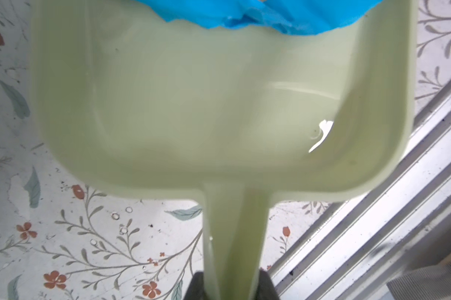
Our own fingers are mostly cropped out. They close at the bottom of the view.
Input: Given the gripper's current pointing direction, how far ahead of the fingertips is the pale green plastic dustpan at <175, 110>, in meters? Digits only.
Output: 0.04
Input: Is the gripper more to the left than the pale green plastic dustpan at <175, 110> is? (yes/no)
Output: no
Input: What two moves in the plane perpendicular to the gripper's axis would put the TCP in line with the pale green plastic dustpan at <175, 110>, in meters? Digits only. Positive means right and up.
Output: (-0.02, 0.05)
